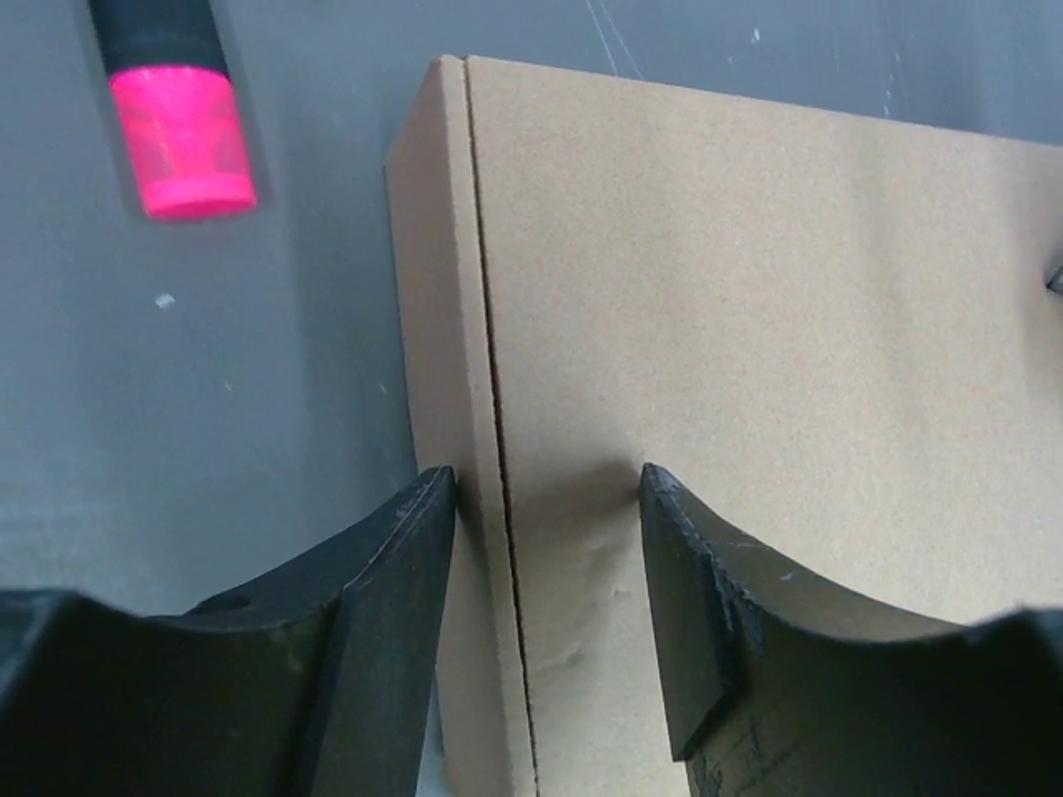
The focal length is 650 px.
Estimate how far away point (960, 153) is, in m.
0.210
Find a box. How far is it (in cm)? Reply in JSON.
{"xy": [788, 306], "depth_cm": 17.4}
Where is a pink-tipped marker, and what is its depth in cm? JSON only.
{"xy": [163, 58], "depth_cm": 15.4}
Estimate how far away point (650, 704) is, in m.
0.147
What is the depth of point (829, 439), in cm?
17.6
